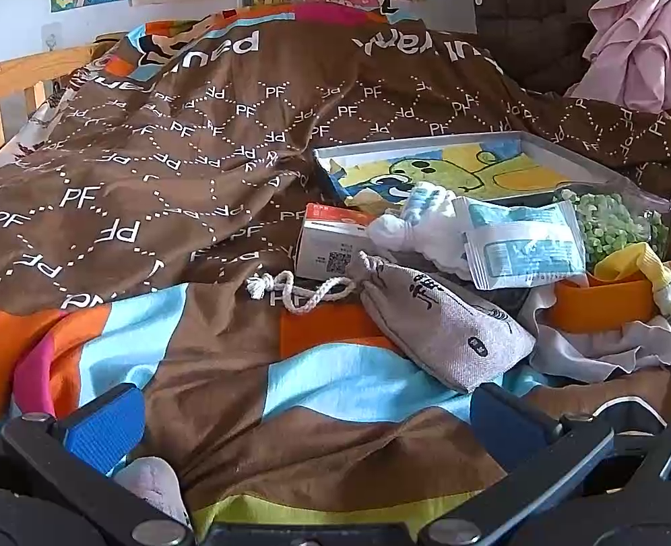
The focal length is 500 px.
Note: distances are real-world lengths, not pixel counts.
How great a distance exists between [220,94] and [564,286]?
632 mm

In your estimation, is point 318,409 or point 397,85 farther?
point 397,85

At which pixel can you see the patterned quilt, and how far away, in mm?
(181,180), 490 mm

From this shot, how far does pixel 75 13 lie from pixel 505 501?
5.046 feet

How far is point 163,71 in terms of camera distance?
2.998ft

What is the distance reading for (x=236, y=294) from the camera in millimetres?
358

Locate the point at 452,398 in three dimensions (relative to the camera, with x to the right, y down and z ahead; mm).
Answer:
(67, 71, 276)

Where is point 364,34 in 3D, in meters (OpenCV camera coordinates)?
(0.061, -0.474, 0.924)

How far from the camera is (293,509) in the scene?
21.9 centimetres

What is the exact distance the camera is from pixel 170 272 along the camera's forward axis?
356 millimetres

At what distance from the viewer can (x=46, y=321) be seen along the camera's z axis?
0.252m

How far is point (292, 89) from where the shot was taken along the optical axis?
82.1cm

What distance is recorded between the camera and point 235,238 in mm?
484

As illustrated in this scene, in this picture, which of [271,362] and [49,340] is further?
[271,362]

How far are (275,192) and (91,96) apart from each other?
0.459m

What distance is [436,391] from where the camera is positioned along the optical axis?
280mm

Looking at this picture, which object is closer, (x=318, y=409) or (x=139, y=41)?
(x=318, y=409)

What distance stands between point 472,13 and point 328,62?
73.3cm
